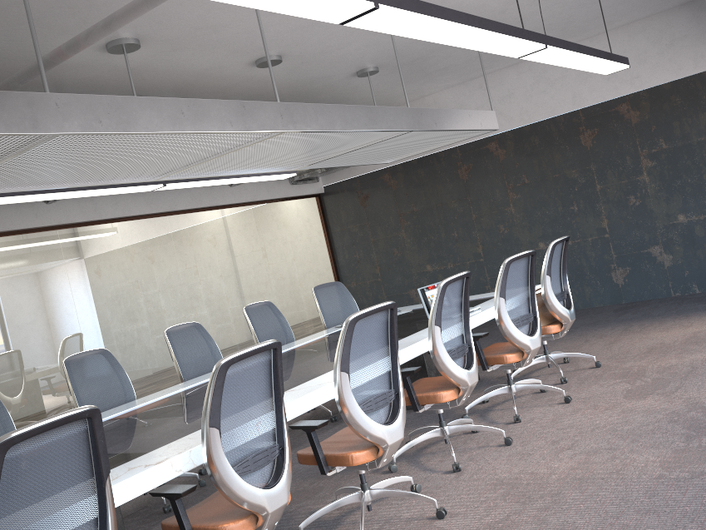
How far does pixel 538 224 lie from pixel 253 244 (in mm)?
3990

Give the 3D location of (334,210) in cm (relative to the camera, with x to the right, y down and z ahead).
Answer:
(-29, -87, 1182)

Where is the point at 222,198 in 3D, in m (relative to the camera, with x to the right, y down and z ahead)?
(-1.78, -0.91, 10.07)

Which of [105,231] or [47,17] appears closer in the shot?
[47,17]

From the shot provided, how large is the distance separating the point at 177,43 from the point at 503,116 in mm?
5375

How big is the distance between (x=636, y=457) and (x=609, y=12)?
563cm

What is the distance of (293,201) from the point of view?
1144cm

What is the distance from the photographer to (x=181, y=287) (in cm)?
942

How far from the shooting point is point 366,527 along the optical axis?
3.97 meters

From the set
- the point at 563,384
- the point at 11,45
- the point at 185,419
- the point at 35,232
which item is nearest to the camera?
the point at 185,419

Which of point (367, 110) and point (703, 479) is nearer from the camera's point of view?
point (703, 479)

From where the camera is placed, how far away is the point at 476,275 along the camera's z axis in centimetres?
1054

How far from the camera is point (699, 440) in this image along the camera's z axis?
4.08 m

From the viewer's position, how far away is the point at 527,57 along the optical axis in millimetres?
4927

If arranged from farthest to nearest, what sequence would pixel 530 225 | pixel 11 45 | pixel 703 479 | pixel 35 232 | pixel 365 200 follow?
pixel 365 200
pixel 530 225
pixel 35 232
pixel 11 45
pixel 703 479

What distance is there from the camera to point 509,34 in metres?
4.28

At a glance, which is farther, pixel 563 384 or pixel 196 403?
pixel 563 384

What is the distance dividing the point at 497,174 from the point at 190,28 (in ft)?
18.4

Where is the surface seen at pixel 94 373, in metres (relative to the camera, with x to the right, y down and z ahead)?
(-1.92, 0.80, 5.52)

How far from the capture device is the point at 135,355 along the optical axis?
870 cm

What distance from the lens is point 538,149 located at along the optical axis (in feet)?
31.9

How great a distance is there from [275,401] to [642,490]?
6.04 ft

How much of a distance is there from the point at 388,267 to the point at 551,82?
144 inches
